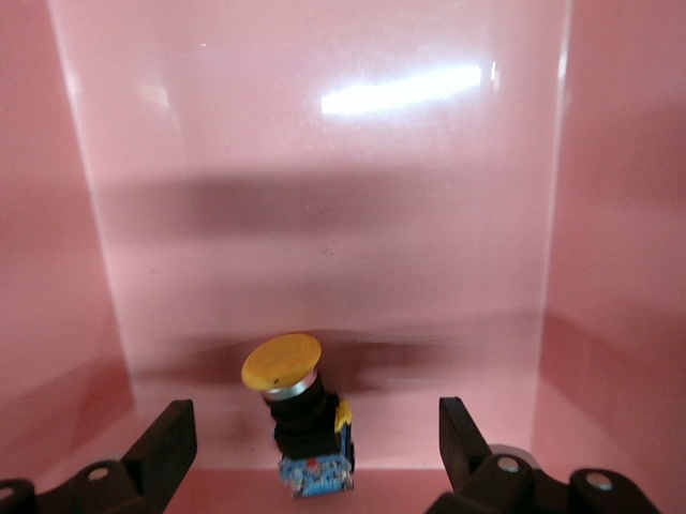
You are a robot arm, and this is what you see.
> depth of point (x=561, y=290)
18.1 centimetres or so.
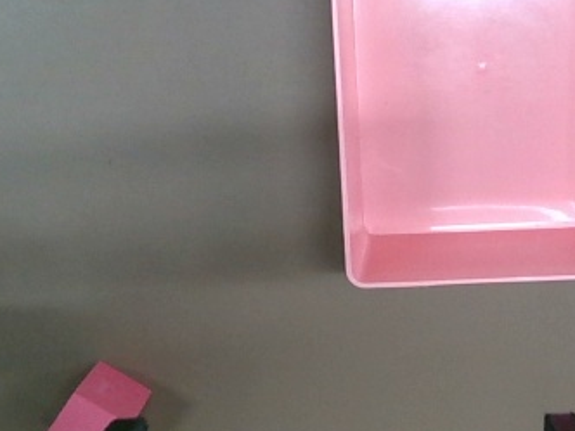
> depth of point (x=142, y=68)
60.5 centimetres or so.
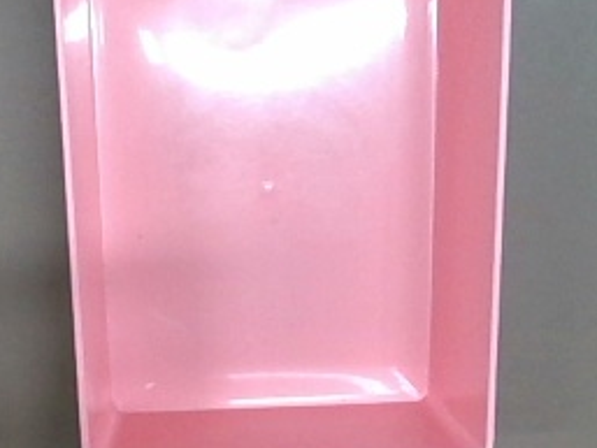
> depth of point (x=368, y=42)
59.2 centimetres or so.
